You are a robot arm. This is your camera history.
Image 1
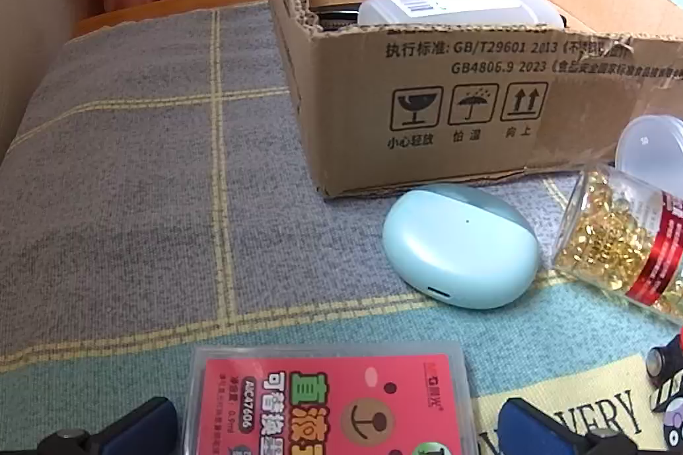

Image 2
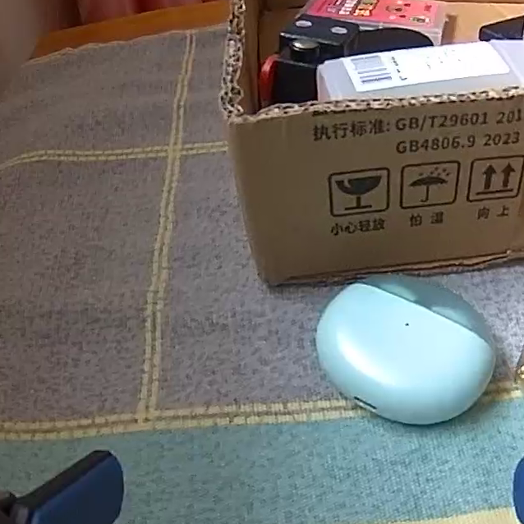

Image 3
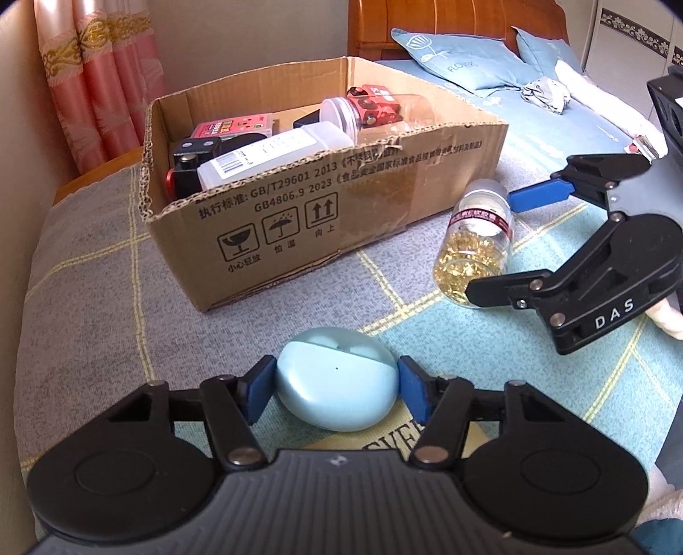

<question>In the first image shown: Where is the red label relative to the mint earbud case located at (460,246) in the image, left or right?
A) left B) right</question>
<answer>A</answer>
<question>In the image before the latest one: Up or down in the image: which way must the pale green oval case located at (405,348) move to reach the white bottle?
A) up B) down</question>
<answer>A</answer>
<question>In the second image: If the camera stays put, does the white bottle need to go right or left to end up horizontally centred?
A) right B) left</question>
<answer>B</answer>
